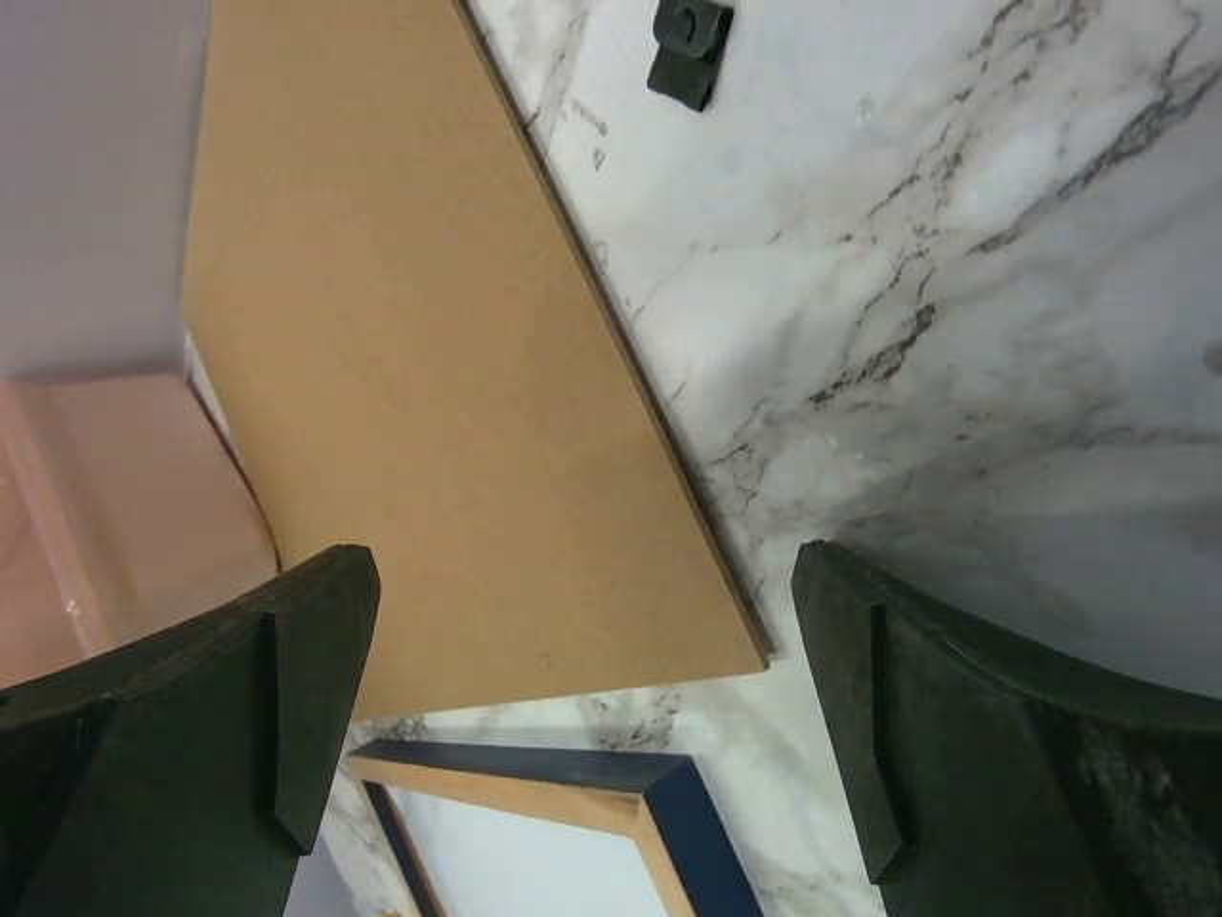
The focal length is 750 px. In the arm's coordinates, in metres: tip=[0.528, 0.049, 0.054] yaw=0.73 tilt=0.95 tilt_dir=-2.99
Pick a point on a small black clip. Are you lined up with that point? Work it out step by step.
Small black clip: at (690, 27)
Spot straight below the gripper: (715, 504)
Error right in the image: about -0.005 m
Error up in the image: about 0.095 m
Image right, in the arm's axes = (cos(yaw), sin(yaw)) = (cos(0.73), sin(0.73)) = (0.745, 0.667)
Image up, in the arm's axes = (-sin(yaw), cos(yaw)) = (-0.667, 0.745)
Move = error right * image right + error up * image up = -0.005 * (0.745, 0.667) + 0.095 * (-0.667, 0.745) = (-0.067, 0.067) m
Target = tip + move = (0.528, 0.049) + (-0.067, 0.067) = (0.461, 0.116) m
Length of the move = sqrt((-0.067)^2 + 0.067^2) = 0.095 m
Lined up (within 0.02 m)? 0.095 >= 0.02, so no
